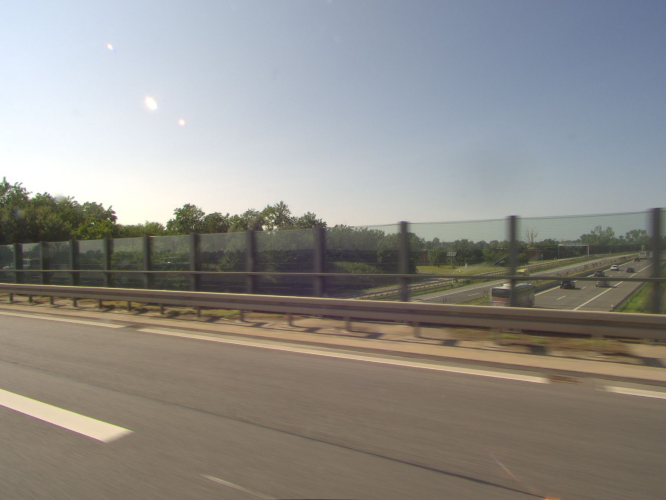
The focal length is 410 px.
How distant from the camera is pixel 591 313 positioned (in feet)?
18.9

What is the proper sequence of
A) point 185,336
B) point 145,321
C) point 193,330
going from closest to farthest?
1. point 185,336
2. point 193,330
3. point 145,321

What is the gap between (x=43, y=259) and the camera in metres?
14.8

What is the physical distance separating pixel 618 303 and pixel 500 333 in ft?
6.07

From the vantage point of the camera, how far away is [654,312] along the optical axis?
21.5ft

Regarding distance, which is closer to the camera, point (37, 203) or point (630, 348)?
point (630, 348)

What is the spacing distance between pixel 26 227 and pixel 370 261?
61.5m

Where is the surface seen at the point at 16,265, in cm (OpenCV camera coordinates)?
(-1269, 59, 1574)

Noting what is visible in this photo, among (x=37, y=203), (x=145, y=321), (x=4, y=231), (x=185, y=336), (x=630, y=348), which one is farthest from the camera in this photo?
(x=37, y=203)

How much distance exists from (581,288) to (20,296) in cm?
1828

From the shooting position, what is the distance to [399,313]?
7.02 metres

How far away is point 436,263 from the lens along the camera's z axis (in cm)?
816

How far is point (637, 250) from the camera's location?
265 inches

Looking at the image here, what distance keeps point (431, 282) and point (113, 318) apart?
25.6 feet

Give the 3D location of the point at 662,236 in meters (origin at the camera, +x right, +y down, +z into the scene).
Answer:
(4.98, -0.20, 6.47)

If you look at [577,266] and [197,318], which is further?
[197,318]

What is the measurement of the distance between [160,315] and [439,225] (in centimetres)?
713

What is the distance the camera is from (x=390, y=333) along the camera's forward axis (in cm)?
771

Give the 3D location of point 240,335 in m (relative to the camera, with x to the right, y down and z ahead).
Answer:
(-1.83, 1.62, 7.97)

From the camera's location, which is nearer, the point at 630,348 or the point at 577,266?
the point at 630,348

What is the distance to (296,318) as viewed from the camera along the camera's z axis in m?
9.20

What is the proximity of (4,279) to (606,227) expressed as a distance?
20.5 m

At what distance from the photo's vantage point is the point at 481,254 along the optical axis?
7819mm
